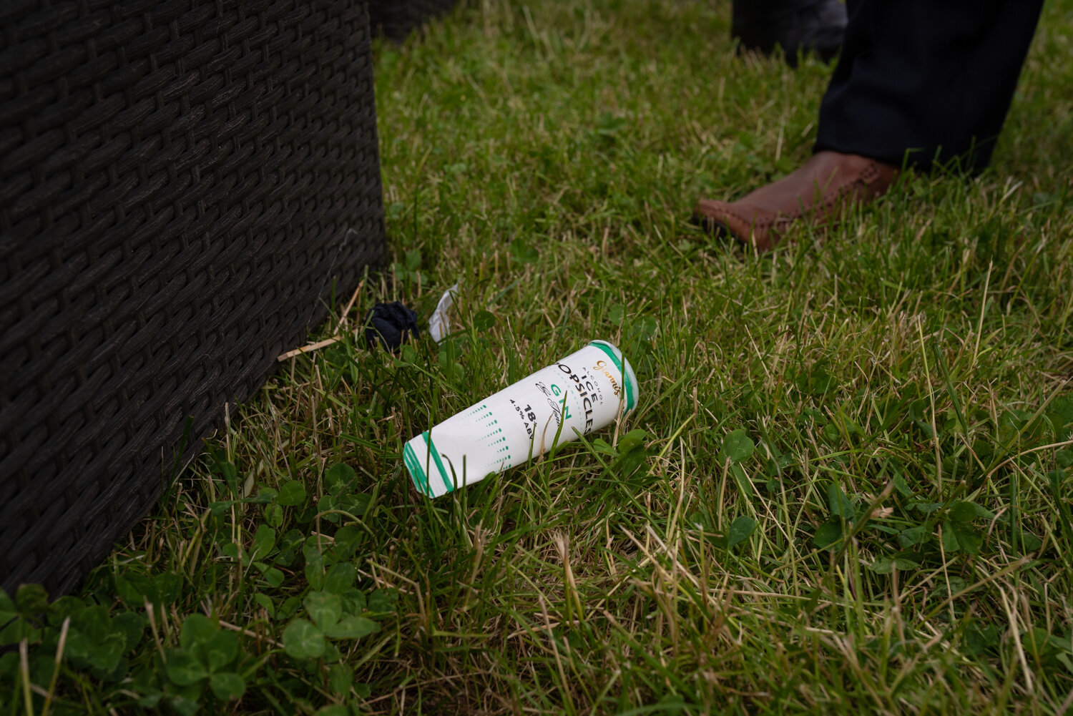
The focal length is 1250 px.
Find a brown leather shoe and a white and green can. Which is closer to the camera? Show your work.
Brown leather shoe: pixel (798, 199), depth ~ 119.8 cm
White and green can: pixel (525, 420), depth ~ 86.1 cm
Compare the depths: 86.1 < 119.8
Closer: white and green can
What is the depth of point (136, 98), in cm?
75.8
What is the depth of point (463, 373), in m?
0.940
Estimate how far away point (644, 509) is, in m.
0.848
